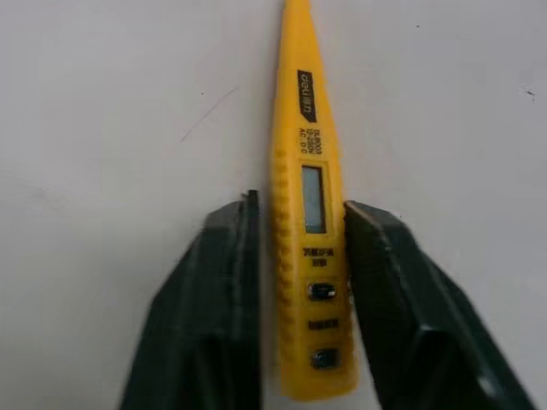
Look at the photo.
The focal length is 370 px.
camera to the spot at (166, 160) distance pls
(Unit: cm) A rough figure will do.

Roughly 11 cm

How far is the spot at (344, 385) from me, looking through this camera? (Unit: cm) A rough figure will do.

Roughly 8 cm

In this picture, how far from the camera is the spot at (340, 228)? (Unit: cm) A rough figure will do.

Roughly 9 cm

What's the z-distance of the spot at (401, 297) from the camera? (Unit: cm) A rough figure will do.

Roughly 6 cm

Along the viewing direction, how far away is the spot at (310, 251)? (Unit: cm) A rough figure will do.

Roughly 9 cm

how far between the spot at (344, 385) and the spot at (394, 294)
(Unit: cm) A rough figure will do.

Roughly 3 cm

